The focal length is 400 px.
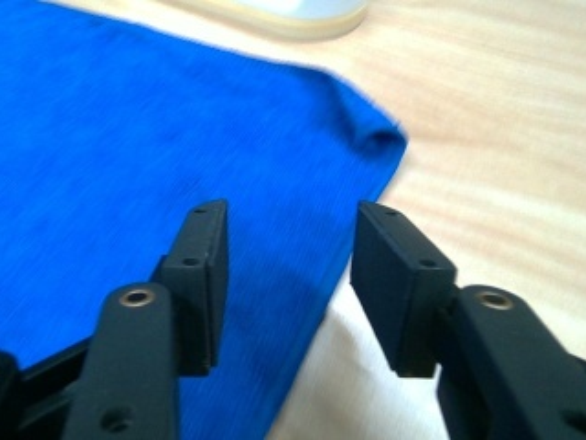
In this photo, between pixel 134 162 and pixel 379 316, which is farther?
pixel 134 162

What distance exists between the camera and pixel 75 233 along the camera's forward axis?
138 mm

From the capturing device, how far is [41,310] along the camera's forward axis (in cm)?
12.1

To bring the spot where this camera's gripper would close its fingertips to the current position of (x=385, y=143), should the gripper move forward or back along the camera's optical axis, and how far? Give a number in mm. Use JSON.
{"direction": "forward", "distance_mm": 51}

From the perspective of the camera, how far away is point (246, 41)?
0.680ft

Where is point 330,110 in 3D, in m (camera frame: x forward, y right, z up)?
(0.175, 0.016, 0.047)

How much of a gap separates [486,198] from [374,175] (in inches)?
1.63

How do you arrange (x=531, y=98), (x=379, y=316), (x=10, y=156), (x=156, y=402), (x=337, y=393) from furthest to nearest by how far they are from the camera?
1. (x=531, y=98)
2. (x=10, y=156)
3. (x=337, y=393)
4. (x=379, y=316)
5. (x=156, y=402)

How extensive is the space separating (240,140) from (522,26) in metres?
0.170

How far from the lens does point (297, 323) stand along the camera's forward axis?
0.403 ft

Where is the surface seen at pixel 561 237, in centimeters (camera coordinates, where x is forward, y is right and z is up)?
(14.5, 9.2, -0.6)

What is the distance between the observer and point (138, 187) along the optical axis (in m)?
0.150

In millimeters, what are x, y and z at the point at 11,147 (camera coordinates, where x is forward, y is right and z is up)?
(159, -119, 31)

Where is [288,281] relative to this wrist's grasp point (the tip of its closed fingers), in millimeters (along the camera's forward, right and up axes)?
(17, -1, -13)

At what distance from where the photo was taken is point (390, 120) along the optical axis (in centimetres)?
16.6

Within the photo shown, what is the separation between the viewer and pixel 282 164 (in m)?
0.158

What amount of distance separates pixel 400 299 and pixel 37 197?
0.139 meters

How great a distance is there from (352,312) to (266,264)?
3.1 cm

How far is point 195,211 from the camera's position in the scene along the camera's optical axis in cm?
9.8

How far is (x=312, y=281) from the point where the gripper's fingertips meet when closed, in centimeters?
2.3

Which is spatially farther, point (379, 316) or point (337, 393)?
point (337, 393)

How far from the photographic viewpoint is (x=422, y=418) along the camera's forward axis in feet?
0.368

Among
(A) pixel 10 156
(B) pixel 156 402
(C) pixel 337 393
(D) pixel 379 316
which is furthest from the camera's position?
(A) pixel 10 156

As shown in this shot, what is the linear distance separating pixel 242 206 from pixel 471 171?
0.295ft

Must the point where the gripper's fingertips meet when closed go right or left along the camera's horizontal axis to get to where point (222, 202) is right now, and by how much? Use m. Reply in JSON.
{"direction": "left", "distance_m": 0.018}

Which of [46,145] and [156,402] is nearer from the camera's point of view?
[156,402]

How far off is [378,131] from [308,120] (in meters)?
0.030
